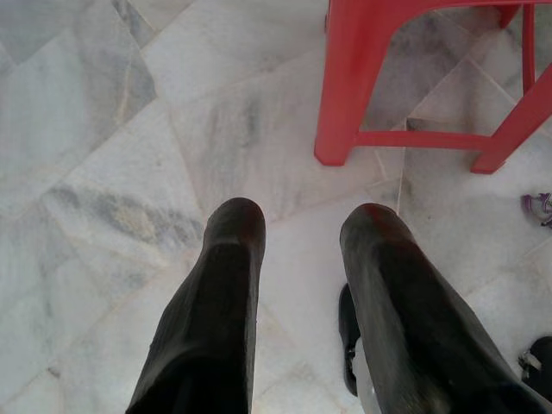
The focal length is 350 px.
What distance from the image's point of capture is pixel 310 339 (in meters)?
0.640

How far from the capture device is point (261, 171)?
2.311 feet

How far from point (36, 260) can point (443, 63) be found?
949 mm

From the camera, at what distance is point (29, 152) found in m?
0.824

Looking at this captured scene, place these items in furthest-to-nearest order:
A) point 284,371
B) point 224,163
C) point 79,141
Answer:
1. point 79,141
2. point 224,163
3. point 284,371

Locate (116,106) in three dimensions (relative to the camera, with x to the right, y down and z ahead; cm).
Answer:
(-37.4, -22.9, 79.6)

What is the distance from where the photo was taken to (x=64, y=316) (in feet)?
2.408

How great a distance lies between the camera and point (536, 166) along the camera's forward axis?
0.627 metres

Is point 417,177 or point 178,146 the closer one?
point 417,177

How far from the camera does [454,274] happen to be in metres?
0.621

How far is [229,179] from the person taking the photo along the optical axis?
28.10 inches

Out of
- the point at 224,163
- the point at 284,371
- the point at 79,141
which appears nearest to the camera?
the point at 284,371

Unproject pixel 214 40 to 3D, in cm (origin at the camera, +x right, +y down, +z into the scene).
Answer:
(-14.5, -37.0, 77.8)

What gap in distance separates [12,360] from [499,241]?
3.283ft

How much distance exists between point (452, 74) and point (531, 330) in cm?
48.2

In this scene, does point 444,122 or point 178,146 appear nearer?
point 444,122

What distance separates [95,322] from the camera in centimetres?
71.9

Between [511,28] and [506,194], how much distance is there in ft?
1.074

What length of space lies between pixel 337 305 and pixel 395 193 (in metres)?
0.234

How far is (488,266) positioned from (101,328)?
29.71 inches

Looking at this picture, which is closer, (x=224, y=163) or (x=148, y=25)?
(x=224, y=163)

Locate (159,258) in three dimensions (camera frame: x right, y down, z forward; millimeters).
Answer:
(-246, 105, 714)

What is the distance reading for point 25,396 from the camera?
0.723m
